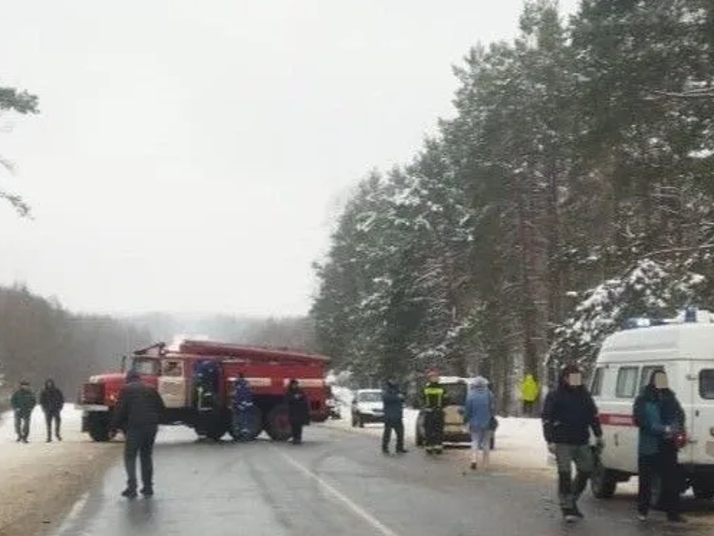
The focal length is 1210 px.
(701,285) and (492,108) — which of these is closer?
(701,285)

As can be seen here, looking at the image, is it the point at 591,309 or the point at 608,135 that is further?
the point at 591,309

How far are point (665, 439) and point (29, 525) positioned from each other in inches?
301

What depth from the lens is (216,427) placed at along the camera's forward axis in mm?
34474

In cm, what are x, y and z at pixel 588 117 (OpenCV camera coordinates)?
(529, -345, 2738)

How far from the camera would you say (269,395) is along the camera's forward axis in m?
35.1

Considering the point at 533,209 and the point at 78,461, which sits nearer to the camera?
the point at 78,461

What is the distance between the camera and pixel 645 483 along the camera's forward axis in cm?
1470

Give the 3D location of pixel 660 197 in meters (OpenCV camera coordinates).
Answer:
(8.47, -1.97, 33.38)

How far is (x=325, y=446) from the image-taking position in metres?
32.0

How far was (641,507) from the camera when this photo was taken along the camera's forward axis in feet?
47.9

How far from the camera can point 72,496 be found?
58.6ft

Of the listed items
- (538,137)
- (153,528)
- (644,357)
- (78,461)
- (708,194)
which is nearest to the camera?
(153,528)

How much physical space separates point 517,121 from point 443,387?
73.6ft

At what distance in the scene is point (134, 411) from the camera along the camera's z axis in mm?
16938

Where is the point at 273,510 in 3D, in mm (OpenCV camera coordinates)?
(-1044, 3051, 15290)

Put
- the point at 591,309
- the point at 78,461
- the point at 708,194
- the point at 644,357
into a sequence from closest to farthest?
1. the point at 644,357
2. the point at 708,194
3. the point at 78,461
4. the point at 591,309

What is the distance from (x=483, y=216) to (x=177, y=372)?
81.0 feet

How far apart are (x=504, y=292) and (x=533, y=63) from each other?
11213mm

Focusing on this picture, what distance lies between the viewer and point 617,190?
29682mm

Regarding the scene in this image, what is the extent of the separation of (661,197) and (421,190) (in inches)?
1378

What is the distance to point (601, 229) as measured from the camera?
153 ft

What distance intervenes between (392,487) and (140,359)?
55.0 feet
